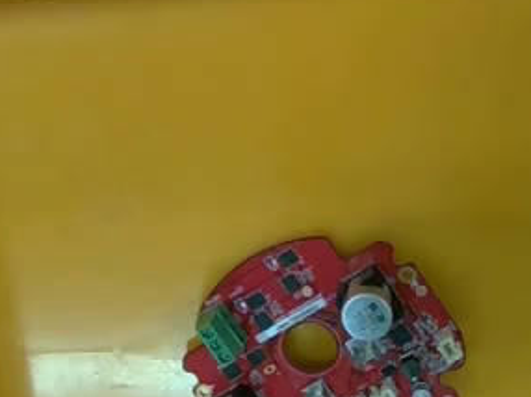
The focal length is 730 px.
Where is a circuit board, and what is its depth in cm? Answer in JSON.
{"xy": [322, 360], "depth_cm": 25.2}
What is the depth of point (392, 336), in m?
0.24
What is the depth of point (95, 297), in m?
0.26
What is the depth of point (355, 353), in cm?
24.2
